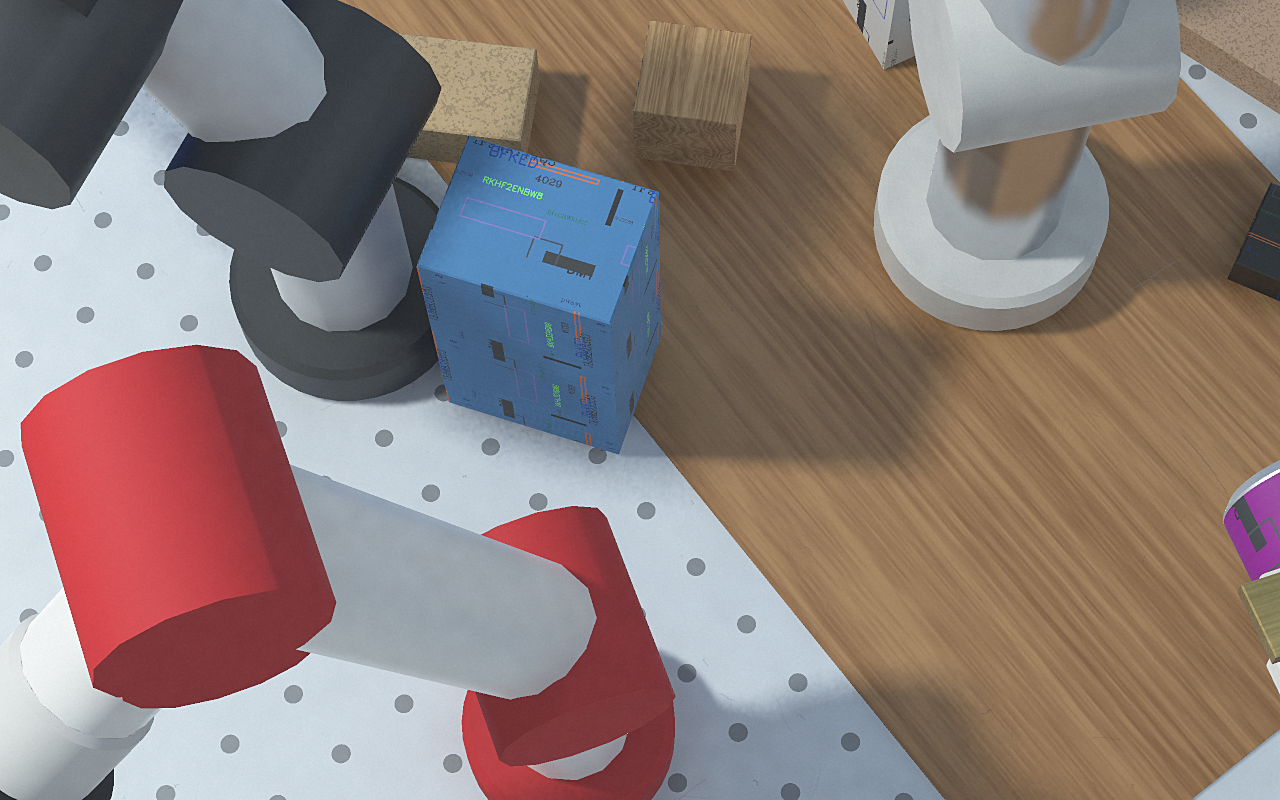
Depth to the box at (544, 293), please. Tell me briefly.
1.039 metres or so.

Now determine: the point at (861, 112) or the point at (1051, 94), which is farther from the camera? Tell me briefly.
the point at (861, 112)

Could you estimate how far the point at (887, 205) is from the camera? Tell me briefly.
Roughly 1.192 metres from the viewpoint.

At what distance from the camera does the cube at (691, 95) appear? Tell me briefly.
Maybe 1.197 metres.

Based on this photo, what's the distance between the point at (297, 63) and the cube at (691, 95)? Tell me briefly.
Roughly 0.254 metres in a straight line.

Please tell me the depth of the point at (1211, 24) as seen from the camera. Tell me briefly.
Somewhere near 1.237 metres.

what is distance of the point at (982, 331) to the camera
Tell me briefly.
Looks like 1.205 metres.

